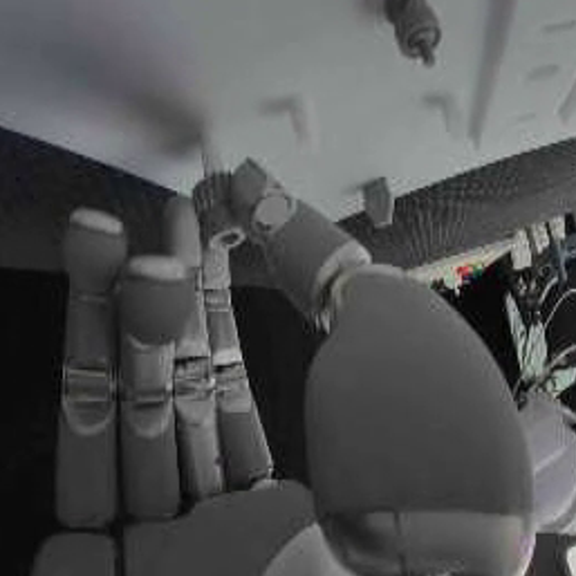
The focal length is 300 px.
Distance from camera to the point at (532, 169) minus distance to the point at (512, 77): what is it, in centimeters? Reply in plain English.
Along the optical axis, the point at (532, 169) is offset behind the point at (512, 77) by 12.3 cm.
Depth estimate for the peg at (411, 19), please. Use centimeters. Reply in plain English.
In this image, the depth of the peg at (411, 19) is roughly 7.1 cm.
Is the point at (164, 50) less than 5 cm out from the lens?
no
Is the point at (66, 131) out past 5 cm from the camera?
yes
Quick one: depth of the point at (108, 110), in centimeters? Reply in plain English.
The depth of the point at (108, 110) is 8.9 cm.
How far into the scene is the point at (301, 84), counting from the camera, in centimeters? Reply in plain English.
The z-distance from the camera to the point at (301, 84) is 10.6 cm.
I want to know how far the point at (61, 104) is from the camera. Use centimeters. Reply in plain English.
The point at (61, 104) sits 7.7 cm from the camera.
